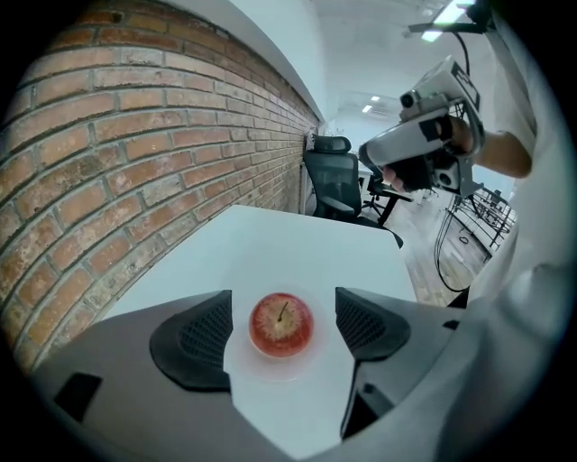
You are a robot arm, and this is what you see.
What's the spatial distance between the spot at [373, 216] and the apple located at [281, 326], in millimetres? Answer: Around 2293 mm.
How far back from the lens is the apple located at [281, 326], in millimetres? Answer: That's 122 mm.
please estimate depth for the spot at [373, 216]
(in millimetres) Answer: The camera is 1925 mm from the spot at [373, 216].
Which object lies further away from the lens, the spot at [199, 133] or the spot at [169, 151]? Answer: Looks like the spot at [199, 133].
